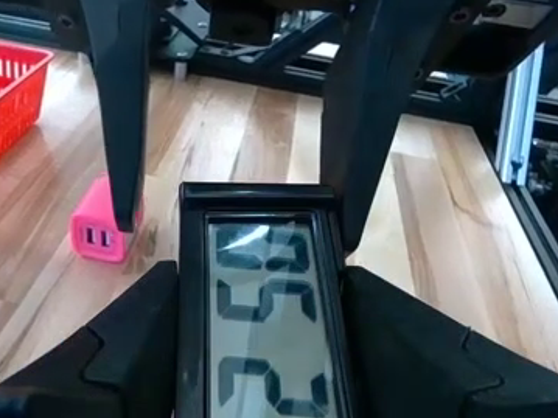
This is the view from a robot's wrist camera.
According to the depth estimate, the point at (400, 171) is 45 centimeters from the camera.
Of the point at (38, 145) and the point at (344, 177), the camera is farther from the point at (38, 145).
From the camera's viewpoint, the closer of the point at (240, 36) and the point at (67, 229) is the point at (240, 36).
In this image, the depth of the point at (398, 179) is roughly 44 centimeters.
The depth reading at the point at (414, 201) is 42 centimeters.
